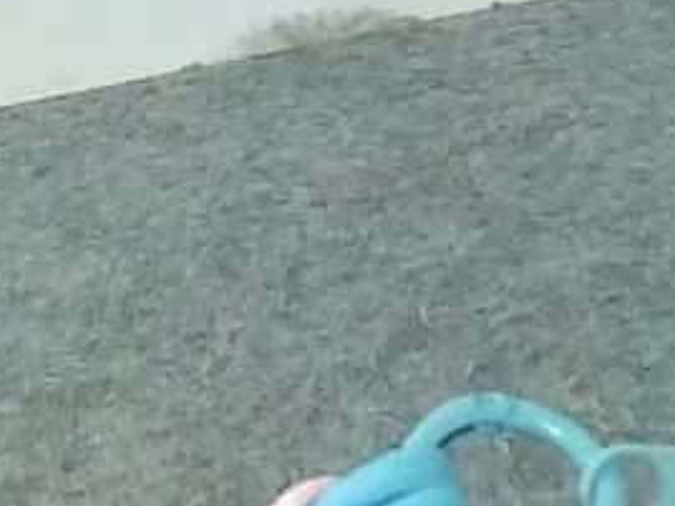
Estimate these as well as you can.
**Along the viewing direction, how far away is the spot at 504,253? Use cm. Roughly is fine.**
Roughly 32 cm.

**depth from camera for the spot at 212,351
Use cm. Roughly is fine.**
Roughly 32 cm.

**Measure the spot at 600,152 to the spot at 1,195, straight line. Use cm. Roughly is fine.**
Roughly 20 cm.

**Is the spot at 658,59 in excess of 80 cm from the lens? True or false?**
False.

